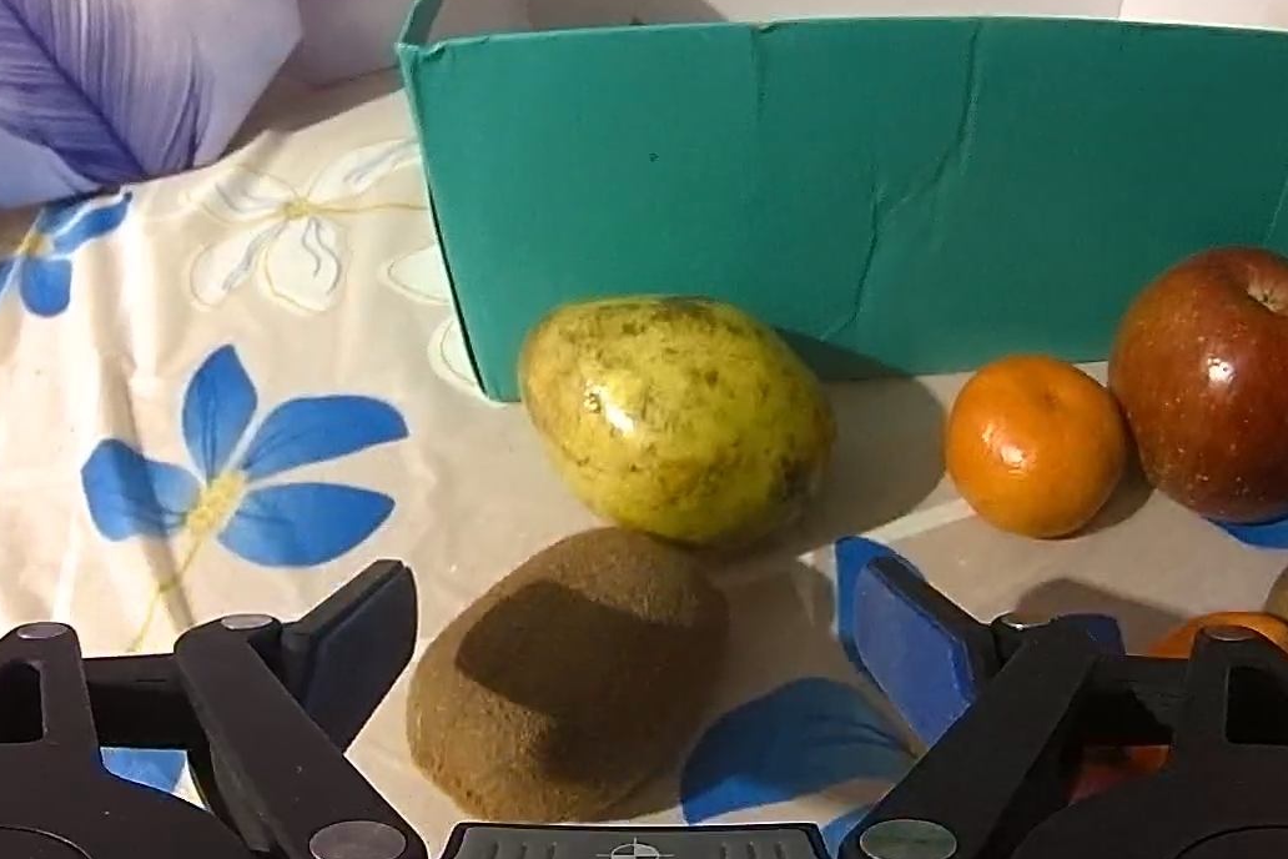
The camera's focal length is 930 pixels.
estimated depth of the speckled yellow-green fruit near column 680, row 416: 18.1 centimeters
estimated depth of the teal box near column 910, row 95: 19.2 centimeters
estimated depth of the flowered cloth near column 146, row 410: 26.8 centimeters
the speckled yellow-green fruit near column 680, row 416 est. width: 6.4 centimeters
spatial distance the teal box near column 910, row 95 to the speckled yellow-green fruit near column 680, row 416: 8.6 centimeters
